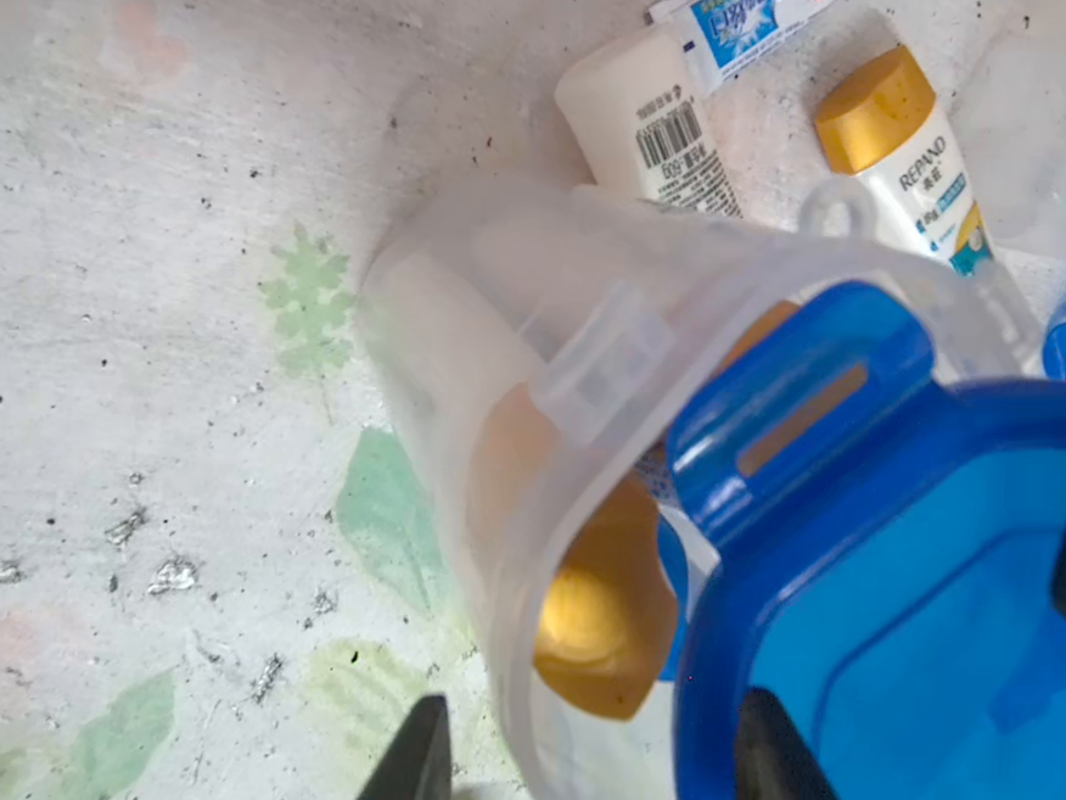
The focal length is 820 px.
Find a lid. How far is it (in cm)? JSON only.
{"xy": [881, 104], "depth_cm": 24.7}
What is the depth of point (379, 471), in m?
0.210
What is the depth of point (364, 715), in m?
0.217
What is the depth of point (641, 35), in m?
0.214
